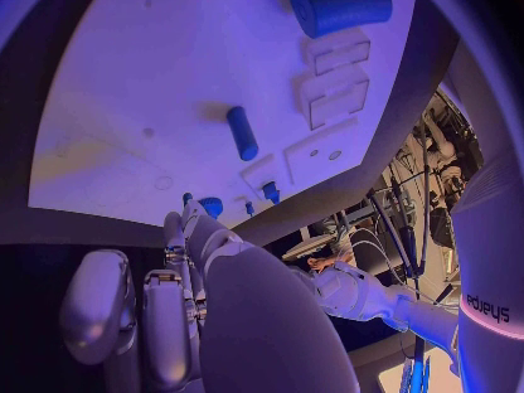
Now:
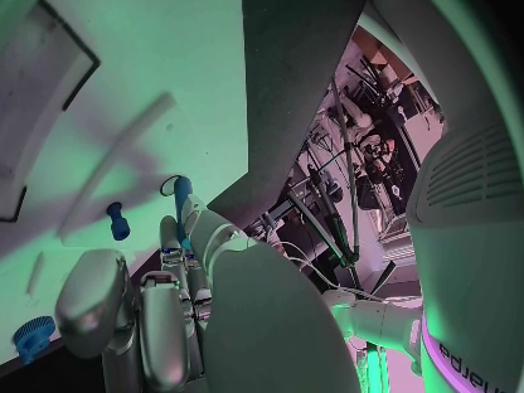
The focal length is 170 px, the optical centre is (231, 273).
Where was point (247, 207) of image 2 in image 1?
[345, 194]
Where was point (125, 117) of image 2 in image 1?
[342, 120]
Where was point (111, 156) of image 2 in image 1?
[330, 131]
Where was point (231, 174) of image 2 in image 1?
[352, 163]
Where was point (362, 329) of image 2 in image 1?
[415, 324]
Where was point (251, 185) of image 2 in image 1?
[356, 177]
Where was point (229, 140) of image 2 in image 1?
[362, 144]
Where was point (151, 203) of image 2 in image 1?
[322, 161]
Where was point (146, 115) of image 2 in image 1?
[347, 122]
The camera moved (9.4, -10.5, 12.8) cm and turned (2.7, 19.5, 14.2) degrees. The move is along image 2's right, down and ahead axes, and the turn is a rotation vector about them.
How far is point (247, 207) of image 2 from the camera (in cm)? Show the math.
Same point in image 1: (345, 194)
Lens distortion: too large to triangulate
Depth by eye ~ 39.9 cm
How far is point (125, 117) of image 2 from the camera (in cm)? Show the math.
Same point in image 1: (342, 120)
Lens distortion: too large to triangulate
Depth by eye ~ 6.3 cm
